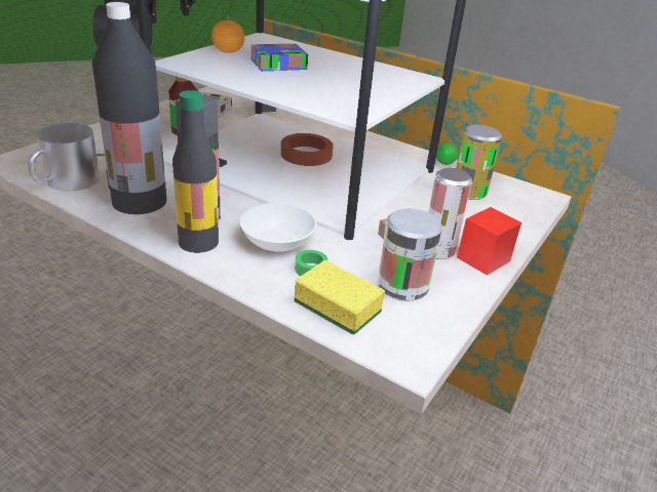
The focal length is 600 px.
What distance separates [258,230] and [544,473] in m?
1.07

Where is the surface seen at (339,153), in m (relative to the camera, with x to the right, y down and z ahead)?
(0.022, -0.186, 1.198)

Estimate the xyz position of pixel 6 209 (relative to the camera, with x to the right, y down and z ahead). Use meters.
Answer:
(-1.274, -0.144, 2.367)

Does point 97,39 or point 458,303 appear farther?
point 97,39

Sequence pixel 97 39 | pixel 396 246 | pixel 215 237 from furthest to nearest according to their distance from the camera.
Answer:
pixel 97 39 > pixel 215 237 > pixel 396 246

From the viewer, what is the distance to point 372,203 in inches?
40.75

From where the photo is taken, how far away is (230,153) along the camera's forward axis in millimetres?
1160

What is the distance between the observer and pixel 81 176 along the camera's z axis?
1001mm

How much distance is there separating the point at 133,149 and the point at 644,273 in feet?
6.91

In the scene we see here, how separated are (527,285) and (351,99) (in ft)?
2.52

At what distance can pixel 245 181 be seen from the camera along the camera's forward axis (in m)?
1.07

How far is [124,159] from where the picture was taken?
906 mm

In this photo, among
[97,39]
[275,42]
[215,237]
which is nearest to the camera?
[215,237]

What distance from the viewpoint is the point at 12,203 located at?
7.902ft

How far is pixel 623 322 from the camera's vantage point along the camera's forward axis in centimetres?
206.3

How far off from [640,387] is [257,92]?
4.971 feet

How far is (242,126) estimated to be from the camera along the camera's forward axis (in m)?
1.27

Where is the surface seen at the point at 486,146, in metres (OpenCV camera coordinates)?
(0.270, -0.172, 1.026)

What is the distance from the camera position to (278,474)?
4.791 ft

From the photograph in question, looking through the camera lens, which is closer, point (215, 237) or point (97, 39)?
point (215, 237)

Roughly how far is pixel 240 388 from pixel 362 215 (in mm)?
873

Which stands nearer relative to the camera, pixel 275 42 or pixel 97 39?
pixel 97 39

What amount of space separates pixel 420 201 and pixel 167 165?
1.544 feet
